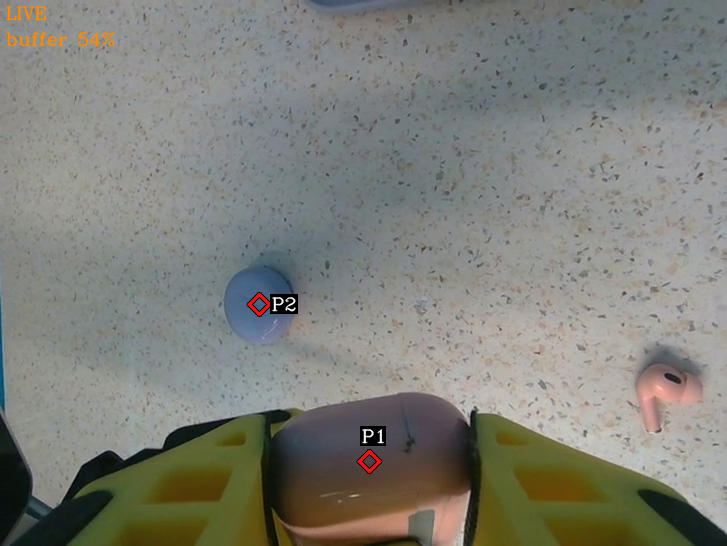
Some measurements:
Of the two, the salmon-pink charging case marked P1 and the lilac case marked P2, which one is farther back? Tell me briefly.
That's the lilac case.

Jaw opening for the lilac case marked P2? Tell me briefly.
Roughly 4.7 cm.

